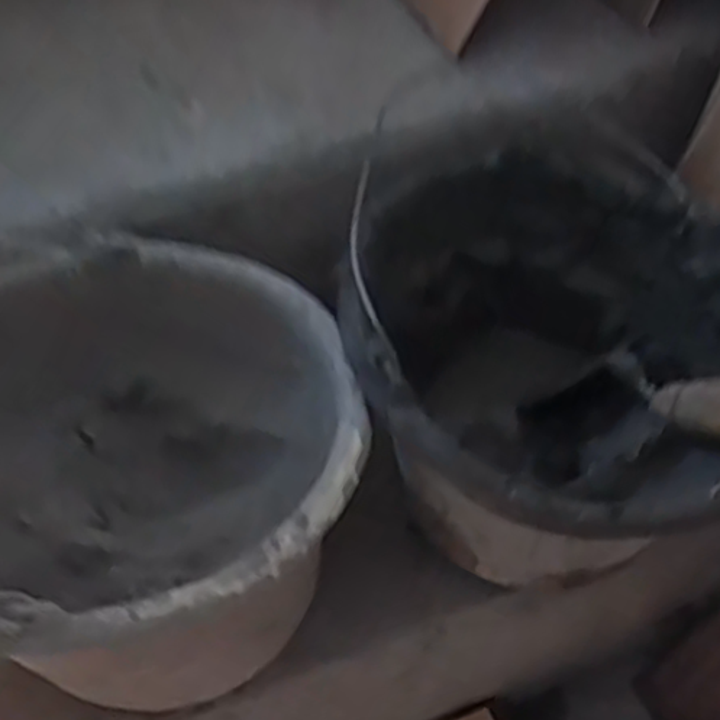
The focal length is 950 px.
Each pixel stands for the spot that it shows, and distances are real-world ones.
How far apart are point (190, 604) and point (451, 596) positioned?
0.250 metres

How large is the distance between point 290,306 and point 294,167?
0.364 ft

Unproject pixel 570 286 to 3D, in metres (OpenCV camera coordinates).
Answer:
(0.151, -0.052, 0.677)

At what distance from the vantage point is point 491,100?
2.157ft

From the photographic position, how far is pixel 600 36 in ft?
2.325

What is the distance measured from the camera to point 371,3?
2.496 ft

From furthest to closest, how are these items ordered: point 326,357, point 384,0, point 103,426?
1. point 384,0
2. point 103,426
3. point 326,357

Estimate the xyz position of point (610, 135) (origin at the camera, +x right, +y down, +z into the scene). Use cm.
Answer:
(16.4, -14.5, 62.5)

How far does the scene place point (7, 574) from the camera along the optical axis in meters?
0.593

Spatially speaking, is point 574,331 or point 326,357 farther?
point 574,331

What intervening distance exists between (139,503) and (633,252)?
0.364m

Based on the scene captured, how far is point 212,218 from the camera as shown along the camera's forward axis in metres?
0.644

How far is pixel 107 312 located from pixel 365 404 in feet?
0.617

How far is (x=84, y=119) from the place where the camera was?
26.87 inches

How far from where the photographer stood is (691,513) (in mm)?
477

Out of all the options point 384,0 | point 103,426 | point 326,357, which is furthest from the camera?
point 384,0

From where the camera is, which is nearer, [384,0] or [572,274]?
[572,274]

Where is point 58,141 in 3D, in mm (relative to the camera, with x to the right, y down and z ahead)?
(-189, -137, 666)

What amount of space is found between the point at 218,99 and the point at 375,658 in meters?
0.398

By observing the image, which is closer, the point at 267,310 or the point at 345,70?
the point at 267,310

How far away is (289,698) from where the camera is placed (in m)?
0.644

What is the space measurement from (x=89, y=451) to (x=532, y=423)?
292mm

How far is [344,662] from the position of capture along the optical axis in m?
0.638
